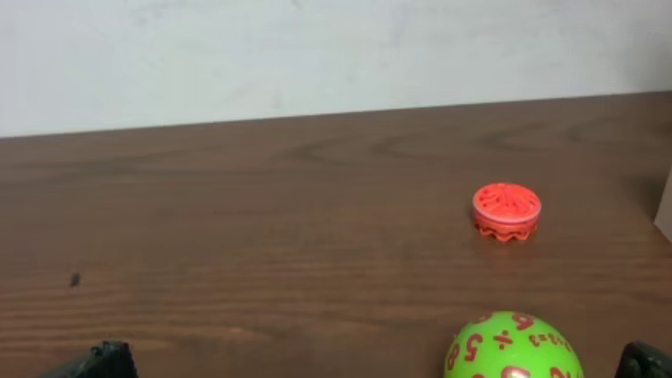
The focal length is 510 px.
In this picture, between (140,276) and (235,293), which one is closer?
(235,293)

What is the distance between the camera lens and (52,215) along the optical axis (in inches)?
18.44

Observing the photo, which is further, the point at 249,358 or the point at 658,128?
the point at 658,128

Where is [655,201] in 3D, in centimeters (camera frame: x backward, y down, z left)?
(-40.9, 1.1, -27.0)

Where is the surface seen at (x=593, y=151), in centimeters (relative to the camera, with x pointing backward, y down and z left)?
(-48.6, -3.7, -25.6)

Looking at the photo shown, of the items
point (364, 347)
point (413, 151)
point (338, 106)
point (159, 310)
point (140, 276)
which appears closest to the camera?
point (364, 347)

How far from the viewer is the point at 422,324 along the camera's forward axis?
0.318 meters

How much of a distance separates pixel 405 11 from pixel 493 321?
0.404 m

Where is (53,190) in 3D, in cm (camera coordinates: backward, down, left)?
(-50.7, 0.2, 27.4)

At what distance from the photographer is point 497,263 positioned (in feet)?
1.183

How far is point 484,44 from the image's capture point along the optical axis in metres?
0.565

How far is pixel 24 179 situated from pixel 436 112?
447 millimetres

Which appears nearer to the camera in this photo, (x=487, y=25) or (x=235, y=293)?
(x=235, y=293)

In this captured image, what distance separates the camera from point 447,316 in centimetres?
32.2

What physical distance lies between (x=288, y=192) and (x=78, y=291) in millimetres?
185

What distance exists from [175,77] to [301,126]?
15.3cm

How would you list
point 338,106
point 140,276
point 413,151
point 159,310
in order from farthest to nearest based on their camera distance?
point 338,106 → point 413,151 → point 140,276 → point 159,310

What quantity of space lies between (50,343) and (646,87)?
2.166 feet

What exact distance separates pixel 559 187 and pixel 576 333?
172mm

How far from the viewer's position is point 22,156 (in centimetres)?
57.8

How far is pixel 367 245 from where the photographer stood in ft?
1.287

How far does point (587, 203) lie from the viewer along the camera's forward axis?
415 mm

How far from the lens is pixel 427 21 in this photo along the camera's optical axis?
1.809ft
